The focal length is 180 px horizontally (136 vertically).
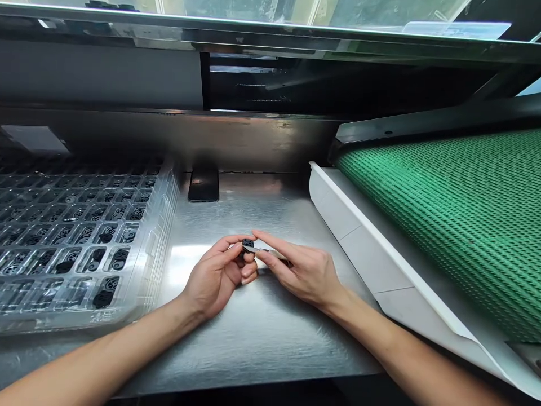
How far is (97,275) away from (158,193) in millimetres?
202

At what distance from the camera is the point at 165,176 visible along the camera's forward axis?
0.355 metres

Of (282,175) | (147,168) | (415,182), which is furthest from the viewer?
(282,175)

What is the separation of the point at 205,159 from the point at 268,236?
42.3cm

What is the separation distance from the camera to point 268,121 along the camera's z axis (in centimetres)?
41.4

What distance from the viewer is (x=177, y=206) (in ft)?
1.288

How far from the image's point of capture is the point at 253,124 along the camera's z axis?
1.338ft

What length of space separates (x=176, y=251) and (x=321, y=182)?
0.378 m

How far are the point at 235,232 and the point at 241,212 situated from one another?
0.251 feet

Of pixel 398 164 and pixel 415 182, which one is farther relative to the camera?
pixel 398 164

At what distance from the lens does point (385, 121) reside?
0.446 meters

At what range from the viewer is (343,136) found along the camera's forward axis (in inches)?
17.33

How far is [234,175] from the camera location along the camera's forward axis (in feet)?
1.748

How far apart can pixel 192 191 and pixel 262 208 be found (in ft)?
0.642

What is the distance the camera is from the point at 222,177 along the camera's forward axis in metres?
0.512

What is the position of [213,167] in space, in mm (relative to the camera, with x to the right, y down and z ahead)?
(-183, -151, 538)

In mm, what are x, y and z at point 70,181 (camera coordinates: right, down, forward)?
(-420, -60, 286)

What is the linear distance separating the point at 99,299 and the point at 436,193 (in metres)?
0.490

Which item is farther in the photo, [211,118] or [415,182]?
[211,118]

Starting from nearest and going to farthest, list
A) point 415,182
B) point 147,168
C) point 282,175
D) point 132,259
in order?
point 132,259 → point 415,182 → point 147,168 → point 282,175

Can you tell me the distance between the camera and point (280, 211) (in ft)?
1.510

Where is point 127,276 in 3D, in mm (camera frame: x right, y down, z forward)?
(-193, 134, 203)

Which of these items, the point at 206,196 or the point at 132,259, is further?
the point at 206,196
